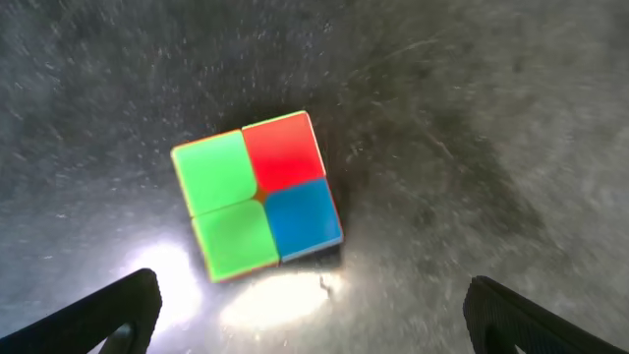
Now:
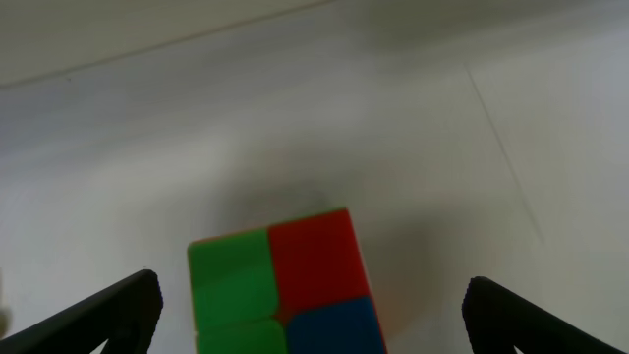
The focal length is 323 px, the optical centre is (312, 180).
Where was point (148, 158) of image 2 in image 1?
out of view
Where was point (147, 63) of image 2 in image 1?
out of view
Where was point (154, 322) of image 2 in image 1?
on the gripper
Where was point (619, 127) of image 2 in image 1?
out of view
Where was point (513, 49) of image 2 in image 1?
out of view
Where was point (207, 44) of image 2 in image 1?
out of view
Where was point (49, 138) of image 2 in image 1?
out of view
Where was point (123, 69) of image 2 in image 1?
out of view
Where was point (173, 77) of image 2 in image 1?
out of view
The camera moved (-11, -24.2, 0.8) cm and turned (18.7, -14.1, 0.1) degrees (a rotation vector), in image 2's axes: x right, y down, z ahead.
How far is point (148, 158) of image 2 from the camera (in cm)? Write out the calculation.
Match in image 1: out of view, so can't triangulate
Depth ≈ 17.9 cm
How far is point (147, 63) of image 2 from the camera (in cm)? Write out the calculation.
Match in image 1: out of view, so can't triangulate
Depth ≈ 20.0 cm
